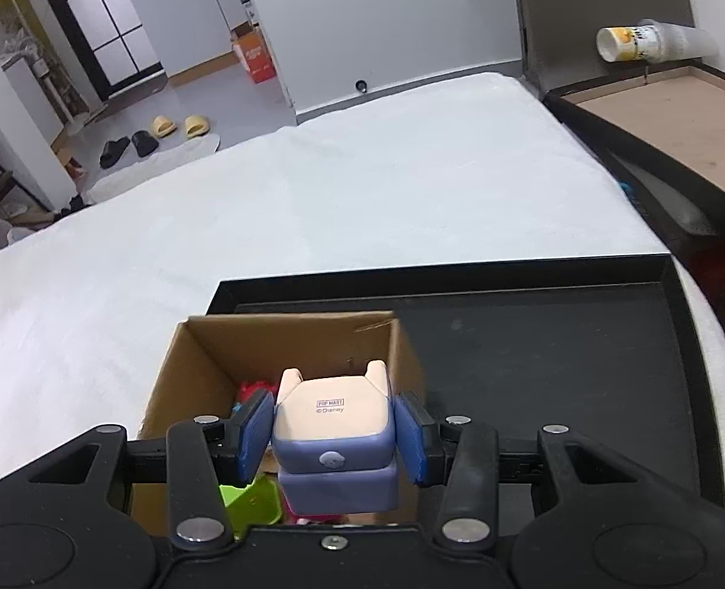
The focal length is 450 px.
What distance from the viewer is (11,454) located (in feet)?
1.26

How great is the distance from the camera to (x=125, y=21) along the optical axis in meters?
2.45

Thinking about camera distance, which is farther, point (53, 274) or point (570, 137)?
point (53, 274)

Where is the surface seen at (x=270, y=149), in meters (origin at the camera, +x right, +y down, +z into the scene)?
(-0.137, -0.219, 0.647)

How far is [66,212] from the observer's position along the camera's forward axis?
1637mm

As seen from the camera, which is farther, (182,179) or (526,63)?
(526,63)

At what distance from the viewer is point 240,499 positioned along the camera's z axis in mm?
248

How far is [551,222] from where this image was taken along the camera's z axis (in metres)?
0.42

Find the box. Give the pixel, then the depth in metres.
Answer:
(199, 359), 0.316 metres

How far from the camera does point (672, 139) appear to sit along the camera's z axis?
491mm

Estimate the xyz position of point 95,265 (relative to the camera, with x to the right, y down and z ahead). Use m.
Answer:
(-0.386, -0.043, 0.575)

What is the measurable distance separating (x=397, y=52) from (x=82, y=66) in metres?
2.57

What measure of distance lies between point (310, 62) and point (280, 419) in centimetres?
164.8

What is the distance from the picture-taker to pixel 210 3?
2.15 meters

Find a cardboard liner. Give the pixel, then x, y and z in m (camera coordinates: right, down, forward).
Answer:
(685, 129), at (0.476, -0.237, 0.504)

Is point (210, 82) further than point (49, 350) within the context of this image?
Yes

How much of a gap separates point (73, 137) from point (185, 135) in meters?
1.33

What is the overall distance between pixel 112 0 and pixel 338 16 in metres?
2.19

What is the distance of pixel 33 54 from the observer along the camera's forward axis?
2.17 metres
